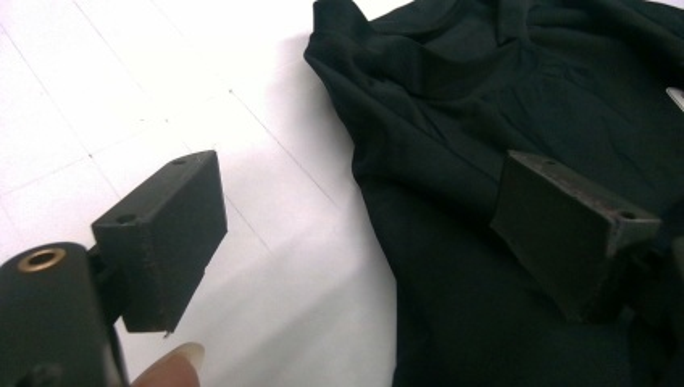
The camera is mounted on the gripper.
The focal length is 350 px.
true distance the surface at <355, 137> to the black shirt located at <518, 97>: 3.5 inches
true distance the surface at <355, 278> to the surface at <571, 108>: 5.3 inches
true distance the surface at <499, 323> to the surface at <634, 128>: 5.3 inches
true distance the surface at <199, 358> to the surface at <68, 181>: 3.1 inches
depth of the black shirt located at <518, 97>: 6.6 inches
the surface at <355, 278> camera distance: 5.0 inches
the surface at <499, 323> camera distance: 4.1 inches
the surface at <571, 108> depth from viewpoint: 6.6 inches
